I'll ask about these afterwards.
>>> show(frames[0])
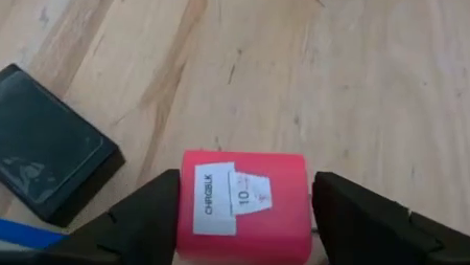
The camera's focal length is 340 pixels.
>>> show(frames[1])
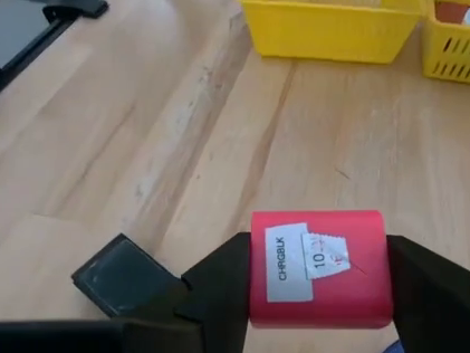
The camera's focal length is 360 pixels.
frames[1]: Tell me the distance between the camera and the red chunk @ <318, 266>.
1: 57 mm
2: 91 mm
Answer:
2
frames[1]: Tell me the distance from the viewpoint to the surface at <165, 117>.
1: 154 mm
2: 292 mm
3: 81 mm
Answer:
2
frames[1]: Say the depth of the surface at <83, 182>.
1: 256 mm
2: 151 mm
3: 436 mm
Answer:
1
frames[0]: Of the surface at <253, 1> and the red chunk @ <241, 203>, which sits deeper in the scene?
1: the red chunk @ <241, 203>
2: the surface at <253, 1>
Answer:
2
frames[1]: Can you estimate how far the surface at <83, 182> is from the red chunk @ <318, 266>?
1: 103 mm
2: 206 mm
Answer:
2
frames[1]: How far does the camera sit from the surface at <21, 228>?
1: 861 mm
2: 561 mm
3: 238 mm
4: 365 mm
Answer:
3
